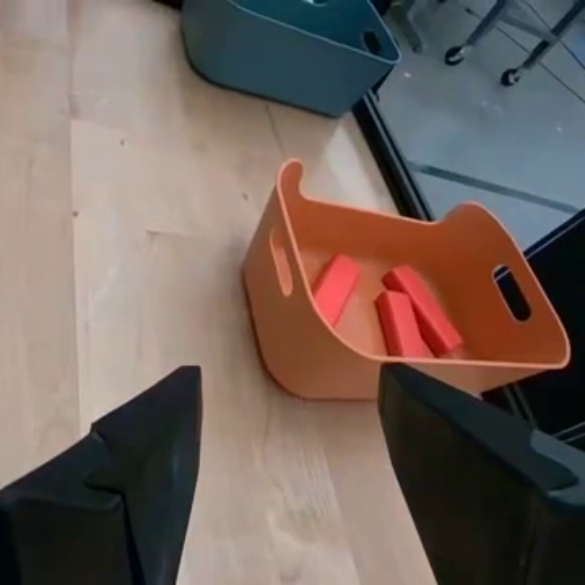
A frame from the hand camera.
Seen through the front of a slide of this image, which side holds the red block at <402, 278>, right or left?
Right
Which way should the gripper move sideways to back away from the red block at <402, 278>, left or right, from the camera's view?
Left
